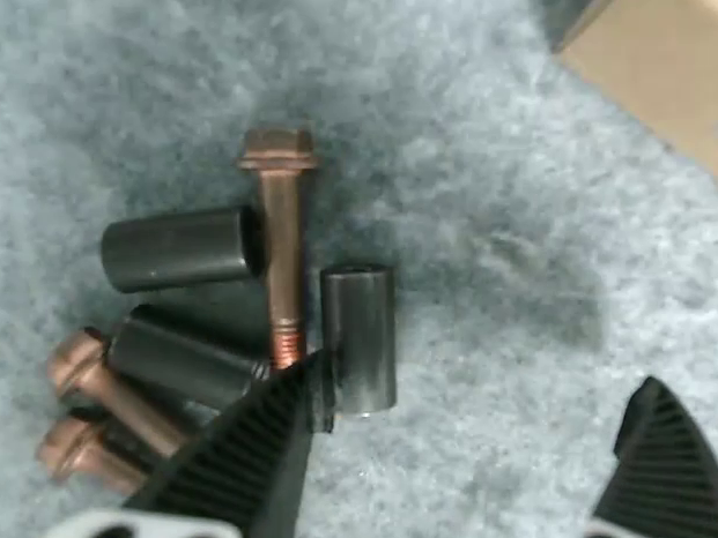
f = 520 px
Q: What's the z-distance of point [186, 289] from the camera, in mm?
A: Looks like 137 mm.
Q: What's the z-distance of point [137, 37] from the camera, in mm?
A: Looks like 131 mm.
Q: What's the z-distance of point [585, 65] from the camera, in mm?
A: Looks like 114 mm.
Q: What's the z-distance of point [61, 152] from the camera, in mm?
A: Looks like 137 mm.
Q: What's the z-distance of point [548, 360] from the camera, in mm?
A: Looks like 130 mm.
